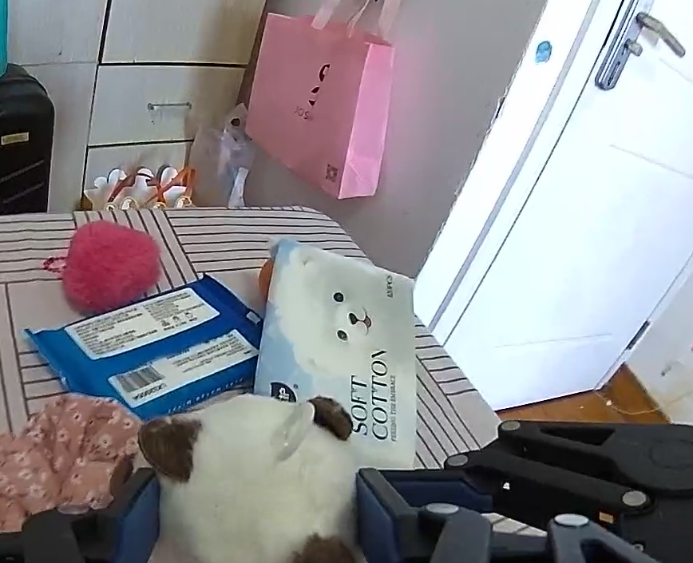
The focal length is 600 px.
The camera is separated from the white door at <609, 133> by ninety-four centimetres.
In camera coordinates, the blue wipes pack at <150, 353> has a depth of thirty-one centimetres.
The camera depth at the tissue pack at <342, 341> is thirty-four centimetres.
Measured in 3D, the distance from the tissue pack at <342, 341> to the fluffy red pom-pom at <112, 265> is fourteen centimetres.
The camera depth at the white plush toy at <258, 493> is thirteen centimetres.
Seen from the camera, the fluffy red pom-pom at <112, 265> lies at a depth of thirty-two centimetres.
From the camera's viewpoint, the farther of the floral pink cloth at <46, 461> and the pink paper bag at <322, 101> is the pink paper bag.
From the lens, the spot at <659, 366> is about one hundred fifty-nine centimetres away.
